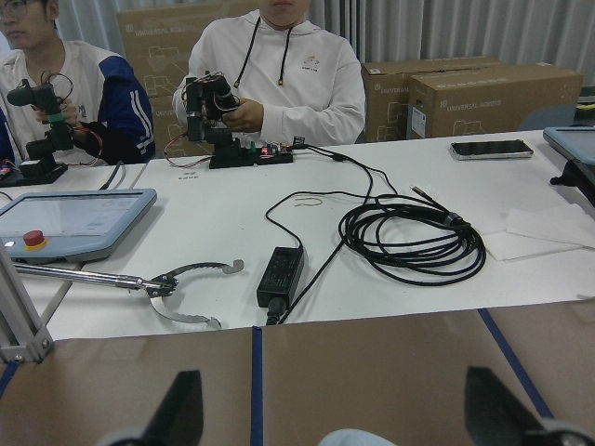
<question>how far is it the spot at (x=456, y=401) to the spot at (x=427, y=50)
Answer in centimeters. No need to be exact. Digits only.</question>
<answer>318</answer>
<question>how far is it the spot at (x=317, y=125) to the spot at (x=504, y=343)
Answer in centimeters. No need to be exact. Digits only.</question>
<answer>91</answer>
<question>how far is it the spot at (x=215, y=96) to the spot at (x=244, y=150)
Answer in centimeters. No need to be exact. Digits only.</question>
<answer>15</answer>
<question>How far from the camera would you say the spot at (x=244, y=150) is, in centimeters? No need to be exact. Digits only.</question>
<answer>103</answer>
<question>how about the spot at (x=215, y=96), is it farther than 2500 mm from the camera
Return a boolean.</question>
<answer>false</answer>
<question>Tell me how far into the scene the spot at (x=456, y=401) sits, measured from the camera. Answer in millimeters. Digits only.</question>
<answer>367</answer>
